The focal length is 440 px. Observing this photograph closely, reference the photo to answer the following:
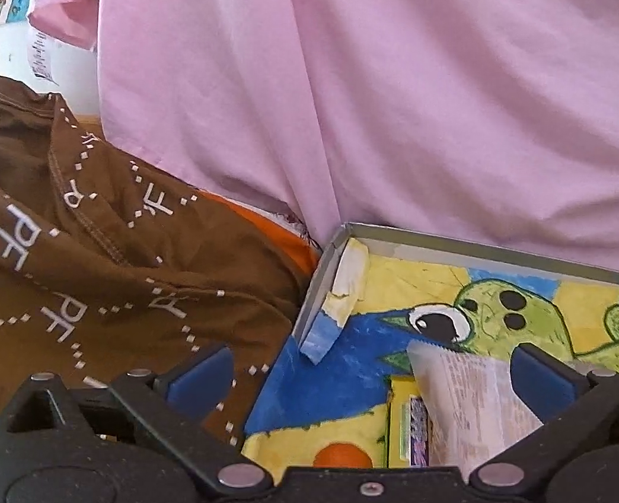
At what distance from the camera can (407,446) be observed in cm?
25.3

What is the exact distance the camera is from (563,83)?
0.312 metres

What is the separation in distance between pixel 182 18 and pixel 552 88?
327mm

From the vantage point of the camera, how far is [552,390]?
0.101 meters

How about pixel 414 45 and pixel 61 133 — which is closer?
pixel 61 133

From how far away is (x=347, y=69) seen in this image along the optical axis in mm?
347

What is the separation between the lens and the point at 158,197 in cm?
31.4

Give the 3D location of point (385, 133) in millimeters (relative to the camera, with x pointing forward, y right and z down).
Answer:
(357, 62, -98)

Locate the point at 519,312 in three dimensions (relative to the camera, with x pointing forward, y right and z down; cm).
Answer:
(34.8, 17.8, 5.4)

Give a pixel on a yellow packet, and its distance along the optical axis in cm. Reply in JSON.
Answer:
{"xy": [404, 425], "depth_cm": 26.5}

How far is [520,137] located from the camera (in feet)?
1.106

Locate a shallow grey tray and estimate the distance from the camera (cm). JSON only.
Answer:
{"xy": [520, 259], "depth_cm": 36.7}

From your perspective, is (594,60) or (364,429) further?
(594,60)

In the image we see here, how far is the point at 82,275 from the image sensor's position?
0.747 ft

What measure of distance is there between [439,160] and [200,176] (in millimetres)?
215

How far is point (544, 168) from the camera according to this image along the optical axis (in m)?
0.337

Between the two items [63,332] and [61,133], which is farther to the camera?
[61,133]

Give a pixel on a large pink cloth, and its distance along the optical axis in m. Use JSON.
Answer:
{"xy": [426, 40], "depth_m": 0.330}

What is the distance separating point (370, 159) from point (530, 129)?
14.2 centimetres

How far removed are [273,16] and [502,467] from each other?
352 mm

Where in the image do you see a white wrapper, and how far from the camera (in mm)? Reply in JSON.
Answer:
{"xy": [477, 404], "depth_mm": 243}
